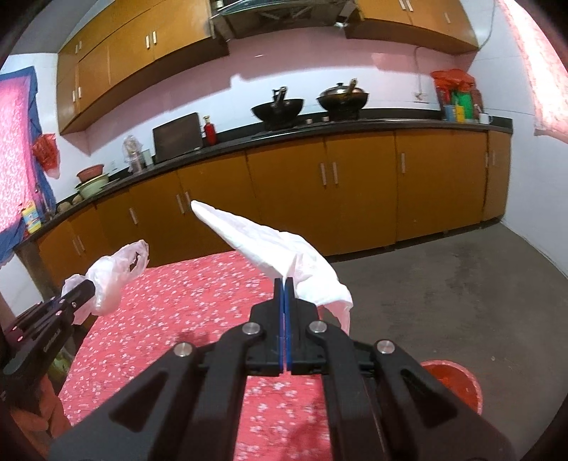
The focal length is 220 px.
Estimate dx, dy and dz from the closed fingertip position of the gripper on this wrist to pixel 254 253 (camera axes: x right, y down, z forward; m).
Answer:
(-0.018, -0.023, 0.002)

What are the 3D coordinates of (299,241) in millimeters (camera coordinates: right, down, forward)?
(11, 6, 140)

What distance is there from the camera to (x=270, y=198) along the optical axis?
42.95 inches

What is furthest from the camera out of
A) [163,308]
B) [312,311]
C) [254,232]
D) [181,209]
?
[181,209]

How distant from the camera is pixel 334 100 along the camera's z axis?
105.4 cm

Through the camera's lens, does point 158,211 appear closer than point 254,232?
No

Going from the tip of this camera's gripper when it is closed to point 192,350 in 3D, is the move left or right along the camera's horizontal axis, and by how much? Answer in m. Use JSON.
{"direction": "left", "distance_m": 0.032}

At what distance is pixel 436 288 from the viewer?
0.888 m

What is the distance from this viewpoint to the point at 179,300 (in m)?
0.438

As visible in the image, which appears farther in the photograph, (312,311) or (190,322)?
(190,322)

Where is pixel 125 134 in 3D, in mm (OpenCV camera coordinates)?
(-1390, -857, 1421)

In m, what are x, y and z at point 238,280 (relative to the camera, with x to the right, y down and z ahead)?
(-0.100, 0.111, 0.475)

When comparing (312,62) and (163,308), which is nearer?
(163,308)

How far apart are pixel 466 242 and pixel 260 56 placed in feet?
6.419

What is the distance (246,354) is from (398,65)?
1974 millimetres

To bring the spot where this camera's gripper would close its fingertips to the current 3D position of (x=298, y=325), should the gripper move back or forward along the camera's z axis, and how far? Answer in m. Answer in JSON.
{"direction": "back", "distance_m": 0.048}

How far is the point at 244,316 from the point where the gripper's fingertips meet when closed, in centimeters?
28.1

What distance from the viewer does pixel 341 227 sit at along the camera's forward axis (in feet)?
3.814

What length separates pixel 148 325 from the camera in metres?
0.374

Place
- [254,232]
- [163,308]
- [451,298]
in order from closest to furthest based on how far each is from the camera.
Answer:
[254,232]
[163,308]
[451,298]

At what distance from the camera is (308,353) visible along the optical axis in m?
0.068

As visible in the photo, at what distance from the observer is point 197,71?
4.057 ft

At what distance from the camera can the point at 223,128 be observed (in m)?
1.439

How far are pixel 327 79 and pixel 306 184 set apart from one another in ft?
2.986

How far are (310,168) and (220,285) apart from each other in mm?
751

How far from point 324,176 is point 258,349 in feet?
3.416

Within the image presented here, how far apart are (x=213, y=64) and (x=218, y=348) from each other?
1.802 meters
